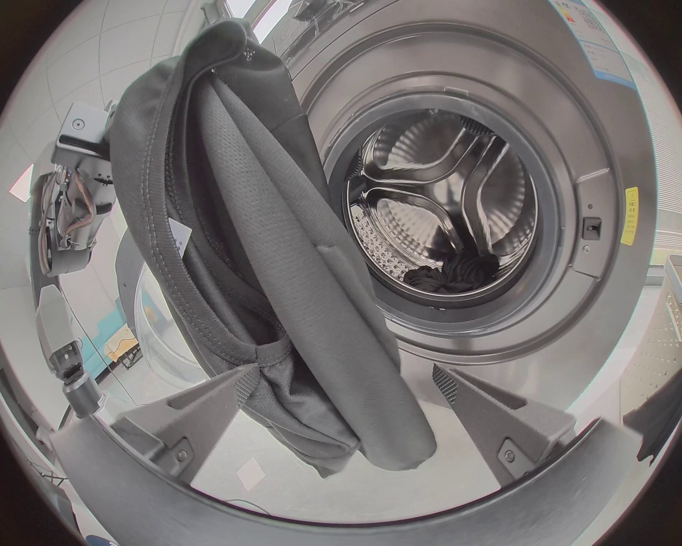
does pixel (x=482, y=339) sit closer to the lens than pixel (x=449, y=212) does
Yep.
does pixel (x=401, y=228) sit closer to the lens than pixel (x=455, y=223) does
Nope.
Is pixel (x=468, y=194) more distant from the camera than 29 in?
Nope.
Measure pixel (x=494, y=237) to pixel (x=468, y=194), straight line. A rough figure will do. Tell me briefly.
The Euclidean distance from pixel (x=494, y=237) to pixel (x=468, y=194) measures 5 in.
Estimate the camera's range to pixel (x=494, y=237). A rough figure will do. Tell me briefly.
The range from the camera to pixel (x=494, y=237) is 15 in.
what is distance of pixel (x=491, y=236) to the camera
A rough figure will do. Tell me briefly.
The camera is separated from pixel (x=491, y=236) by 15 in.
